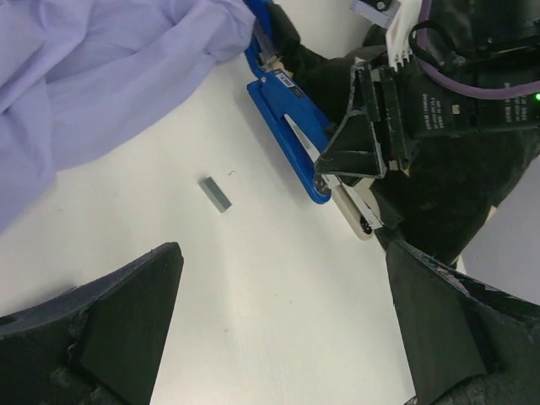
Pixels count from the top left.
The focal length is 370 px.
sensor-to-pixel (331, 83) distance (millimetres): 466
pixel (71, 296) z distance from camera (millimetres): 92
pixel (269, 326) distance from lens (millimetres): 366
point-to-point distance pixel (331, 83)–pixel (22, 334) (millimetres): 456
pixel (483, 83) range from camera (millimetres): 259
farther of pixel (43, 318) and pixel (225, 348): pixel (225, 348)
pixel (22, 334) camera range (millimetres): 63
